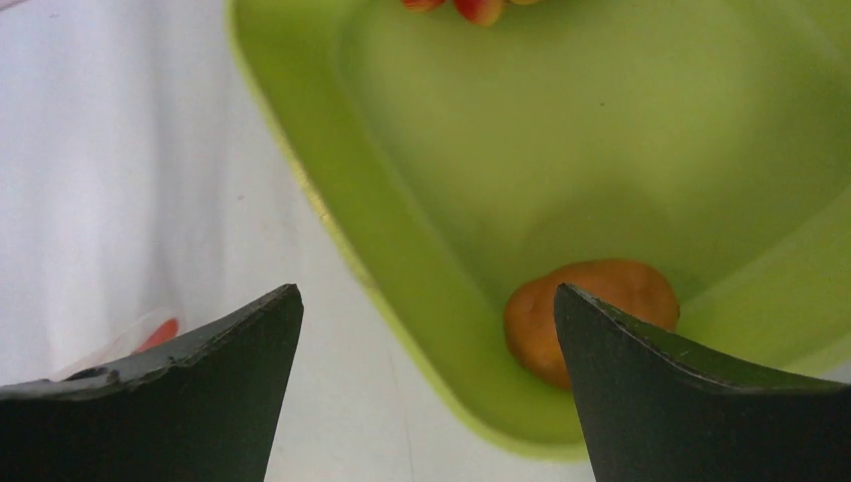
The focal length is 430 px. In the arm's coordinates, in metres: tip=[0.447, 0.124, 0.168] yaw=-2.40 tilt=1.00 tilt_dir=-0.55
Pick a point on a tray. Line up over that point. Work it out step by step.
Tray: at (421, 132)
Spot straight below the gripper: (515, 280)
Offset right in the image ≈ -0.064 m
Offset up in the image ≈ 0.103 m
Image right, in the arm's axes = (cos(yaw), sin(yaw)) = (cos(-2.40), sin(-2.40)) = (-0.737, -0.675)
Image up, in the arm's axes = (-sin(yaw), cos(yaw)) = (0.675, -0.737)
Move = offset right * image right + offset up * image up = -0.064 * (-0.737, -0.675) + 0.103 * (0.675, -0.737) = (0.117, -0.033) m
New position = tip + move = (0.447, 0.124) + (0.117, -0.033) = (0.564, 0.091) m
Distance to move = sqrt(0.117^2 + (-0.033)^2) = 0.122 m
Already lined up (within 0.02 m)? 0.122 >= 0.02, so no
